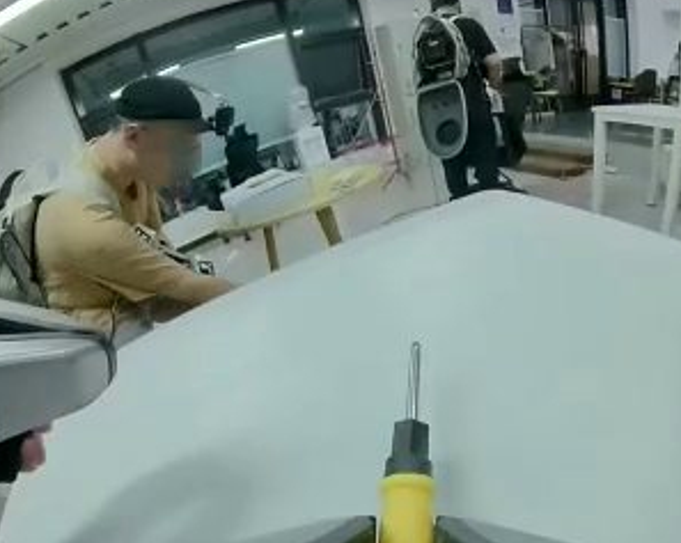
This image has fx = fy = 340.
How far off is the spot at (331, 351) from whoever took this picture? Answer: From the lens, the spot at (331, 351) is about 241 mm away.
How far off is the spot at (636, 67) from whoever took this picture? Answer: From the lens, the spot at (636, 67) is about 5295 mm away.
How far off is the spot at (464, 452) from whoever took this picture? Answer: From the lens, the spot at (464, 452) is about 138 mm away.
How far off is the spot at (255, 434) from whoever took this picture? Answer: From the lens, the spot at (255, 434) is about 194 mm away.
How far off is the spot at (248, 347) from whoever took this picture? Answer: From the lens, the spot at (248, 347) is about 280 mm away.
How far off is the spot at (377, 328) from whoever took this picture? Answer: From the lens, the spot at (377, 328) is about 248 mm away.
